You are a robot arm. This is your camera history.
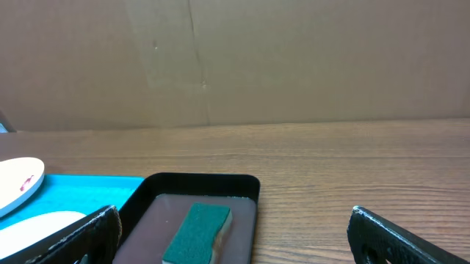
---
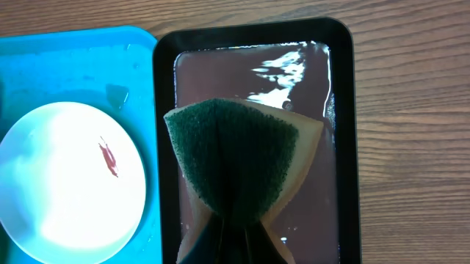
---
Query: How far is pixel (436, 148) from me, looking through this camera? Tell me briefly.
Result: It's roughly 24.0 centimeters from the lens.
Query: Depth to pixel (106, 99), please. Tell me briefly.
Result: I'd estimate 27.9 centimeters.
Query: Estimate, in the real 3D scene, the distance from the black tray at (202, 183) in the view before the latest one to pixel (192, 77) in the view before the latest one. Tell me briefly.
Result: 31.4 centimeters
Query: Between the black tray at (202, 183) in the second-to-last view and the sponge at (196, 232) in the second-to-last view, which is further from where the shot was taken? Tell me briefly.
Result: The black tray is further.
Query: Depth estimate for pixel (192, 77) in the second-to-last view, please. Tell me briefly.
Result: 59.9 centimeters.
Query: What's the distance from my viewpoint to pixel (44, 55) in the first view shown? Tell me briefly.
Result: Around 64.6 centimeters.
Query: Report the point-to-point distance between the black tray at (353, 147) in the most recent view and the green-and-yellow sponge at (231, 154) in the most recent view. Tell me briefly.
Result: My estimate is 17.8 centimeters.
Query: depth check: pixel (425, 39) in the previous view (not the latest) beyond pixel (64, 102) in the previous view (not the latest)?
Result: No.
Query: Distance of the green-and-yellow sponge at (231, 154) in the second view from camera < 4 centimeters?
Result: No.
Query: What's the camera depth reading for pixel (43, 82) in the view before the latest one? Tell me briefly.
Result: Around 69.3 centimeters.
